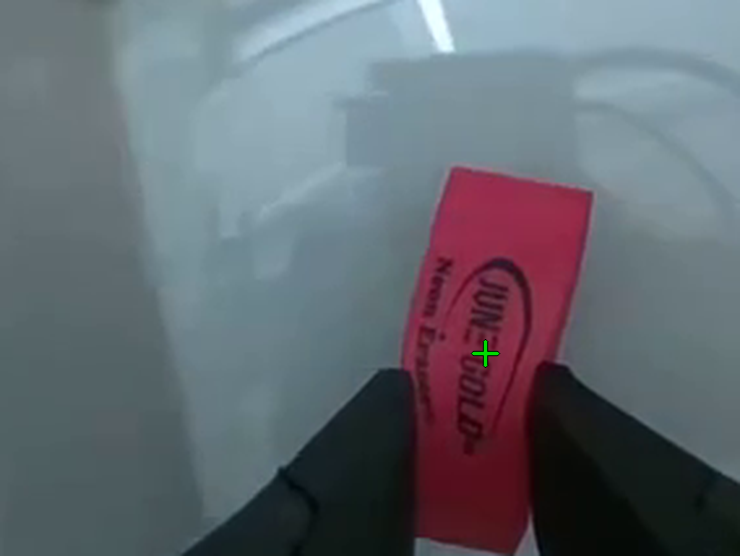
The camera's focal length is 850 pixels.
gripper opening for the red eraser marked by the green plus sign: 1.6 cm
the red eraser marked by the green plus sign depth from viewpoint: 10.5 cm
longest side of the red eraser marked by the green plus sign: 4.7 cm
